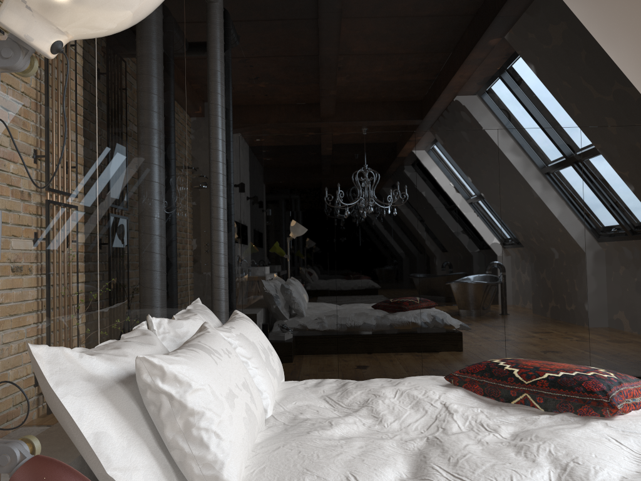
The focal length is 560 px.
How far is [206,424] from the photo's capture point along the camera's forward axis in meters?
1.35

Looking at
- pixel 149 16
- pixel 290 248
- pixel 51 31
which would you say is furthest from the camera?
pixel 290 248

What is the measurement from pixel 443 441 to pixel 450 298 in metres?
2.71

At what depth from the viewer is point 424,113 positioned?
14.6ft

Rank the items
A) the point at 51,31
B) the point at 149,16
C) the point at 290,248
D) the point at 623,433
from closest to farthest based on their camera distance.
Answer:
the point at 51,31 → the point at 623,433 → the point at 149,16 → the point at 290,248

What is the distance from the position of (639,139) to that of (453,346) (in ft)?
7.28

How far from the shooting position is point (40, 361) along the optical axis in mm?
1233

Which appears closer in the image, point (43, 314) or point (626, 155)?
point (43, 314)

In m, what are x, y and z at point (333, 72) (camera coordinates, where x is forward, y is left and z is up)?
(4.46, -0.10, 1.35)

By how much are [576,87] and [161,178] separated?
337cm

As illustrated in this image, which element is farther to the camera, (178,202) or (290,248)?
(290,248)

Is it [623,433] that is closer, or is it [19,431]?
[19,431]

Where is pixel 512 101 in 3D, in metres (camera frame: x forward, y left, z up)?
(4.44, -1.54, 1.11)

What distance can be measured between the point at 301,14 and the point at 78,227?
10.4ft

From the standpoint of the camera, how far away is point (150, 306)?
2.73 metres

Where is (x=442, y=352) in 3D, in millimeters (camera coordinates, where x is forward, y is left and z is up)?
(4376, -960, -881)

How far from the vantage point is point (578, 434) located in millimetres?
1784

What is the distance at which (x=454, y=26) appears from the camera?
4470 mm

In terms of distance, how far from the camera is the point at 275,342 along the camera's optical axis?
14.4 ft

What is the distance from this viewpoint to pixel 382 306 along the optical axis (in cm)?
439

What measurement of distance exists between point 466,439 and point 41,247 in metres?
1.46

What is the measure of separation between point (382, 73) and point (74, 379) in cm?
375

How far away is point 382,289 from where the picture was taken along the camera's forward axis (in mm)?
4397
